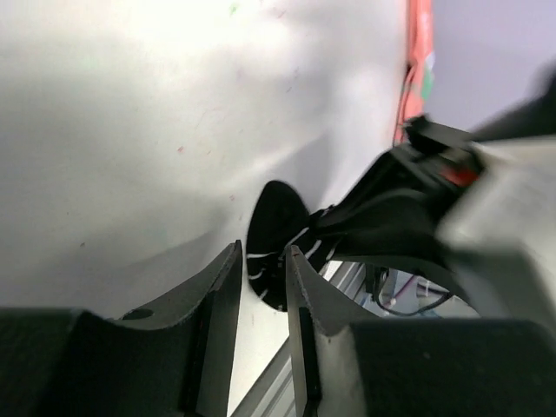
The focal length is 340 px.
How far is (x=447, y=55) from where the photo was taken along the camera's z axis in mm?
593

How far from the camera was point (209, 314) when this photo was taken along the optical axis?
0.273 feet

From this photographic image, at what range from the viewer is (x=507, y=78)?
22.27 inches

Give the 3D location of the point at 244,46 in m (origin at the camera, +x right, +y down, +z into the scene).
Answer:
(-0.017, -0.086, 0.177)

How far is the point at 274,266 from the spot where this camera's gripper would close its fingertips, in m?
0.062

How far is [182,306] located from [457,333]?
0.063 metres

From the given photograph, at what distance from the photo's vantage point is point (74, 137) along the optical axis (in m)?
0.109

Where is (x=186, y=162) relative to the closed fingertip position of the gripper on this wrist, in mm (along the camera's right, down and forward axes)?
(-34, -39, 2)

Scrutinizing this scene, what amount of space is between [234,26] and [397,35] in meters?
0.342

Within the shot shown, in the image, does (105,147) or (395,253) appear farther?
(395,253)

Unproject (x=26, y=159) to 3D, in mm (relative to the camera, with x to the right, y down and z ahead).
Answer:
(-73, -15, 98)

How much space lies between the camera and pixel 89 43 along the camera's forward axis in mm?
110

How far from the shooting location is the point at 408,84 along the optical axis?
488 millimetres

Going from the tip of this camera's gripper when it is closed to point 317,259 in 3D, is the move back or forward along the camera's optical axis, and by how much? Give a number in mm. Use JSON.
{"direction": "forward", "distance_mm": 76}

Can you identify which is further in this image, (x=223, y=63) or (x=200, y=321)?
(x=223, y=63)

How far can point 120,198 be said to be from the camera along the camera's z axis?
125mm

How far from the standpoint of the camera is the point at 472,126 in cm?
62.2

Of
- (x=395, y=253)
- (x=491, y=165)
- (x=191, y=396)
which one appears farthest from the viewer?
(x=395, y=253)

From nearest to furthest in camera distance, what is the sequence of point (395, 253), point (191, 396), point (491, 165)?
point (191, 396) < point (491, 165) < point (395, 253)

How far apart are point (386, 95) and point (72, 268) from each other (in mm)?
400

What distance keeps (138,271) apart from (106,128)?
0.056 m

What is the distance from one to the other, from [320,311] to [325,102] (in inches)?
8.71

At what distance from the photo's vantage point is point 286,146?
0.223 metres

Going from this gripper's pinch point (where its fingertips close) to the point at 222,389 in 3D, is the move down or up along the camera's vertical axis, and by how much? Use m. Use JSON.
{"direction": "down", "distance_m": 0.039}

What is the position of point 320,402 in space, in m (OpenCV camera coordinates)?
(0.008, 0.035, 0.061)

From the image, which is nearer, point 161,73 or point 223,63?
point 161,73

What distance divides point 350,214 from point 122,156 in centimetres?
12.7
